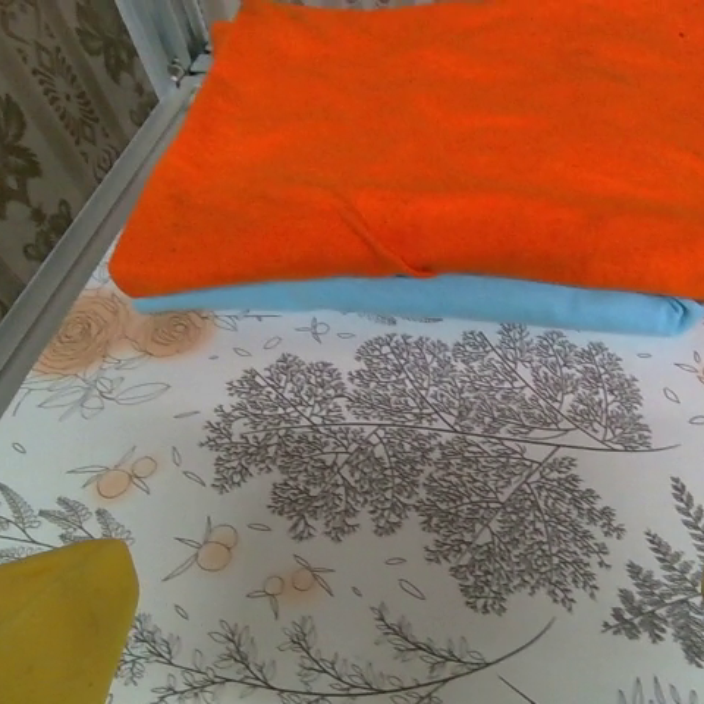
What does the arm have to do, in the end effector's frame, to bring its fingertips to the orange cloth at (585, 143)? Right by 0.068 m; up by 0.049 m; forward by 0.167 m.
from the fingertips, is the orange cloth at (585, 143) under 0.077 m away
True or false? False.
